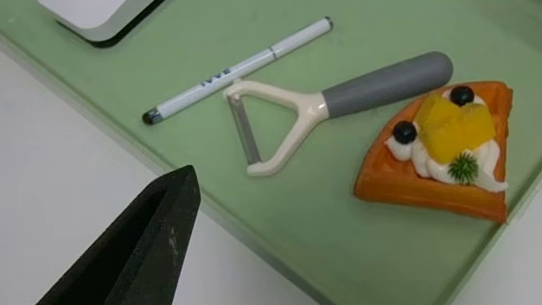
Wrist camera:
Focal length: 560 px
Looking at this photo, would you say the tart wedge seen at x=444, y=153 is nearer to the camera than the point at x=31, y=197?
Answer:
Yes.
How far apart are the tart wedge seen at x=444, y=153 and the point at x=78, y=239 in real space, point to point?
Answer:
21.2 cm.
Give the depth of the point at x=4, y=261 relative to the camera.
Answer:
33.6 cm.
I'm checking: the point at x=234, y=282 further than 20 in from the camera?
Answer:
No.
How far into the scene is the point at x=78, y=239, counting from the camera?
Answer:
33.7 cm.
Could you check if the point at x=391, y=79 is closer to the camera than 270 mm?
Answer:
No.
